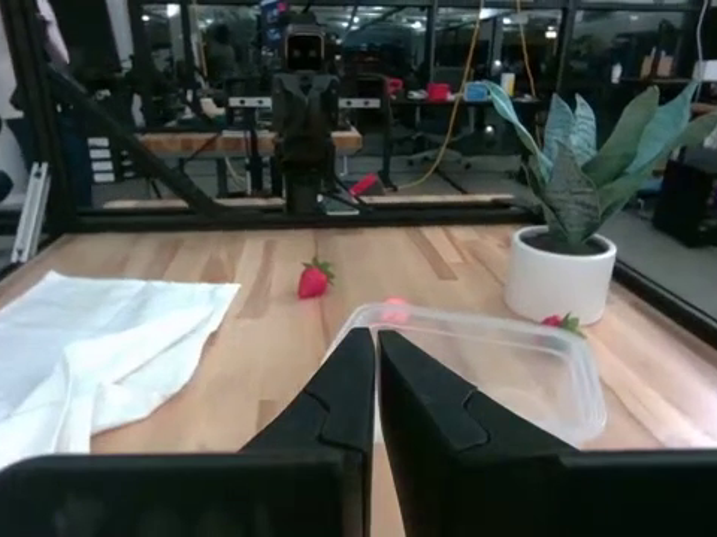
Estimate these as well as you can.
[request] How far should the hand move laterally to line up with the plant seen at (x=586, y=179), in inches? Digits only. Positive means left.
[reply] -8.0
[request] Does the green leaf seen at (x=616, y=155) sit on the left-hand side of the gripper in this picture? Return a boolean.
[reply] false
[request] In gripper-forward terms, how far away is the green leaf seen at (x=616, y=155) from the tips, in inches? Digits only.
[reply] 13.2
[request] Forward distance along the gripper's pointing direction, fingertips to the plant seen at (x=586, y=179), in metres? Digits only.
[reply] 0.327
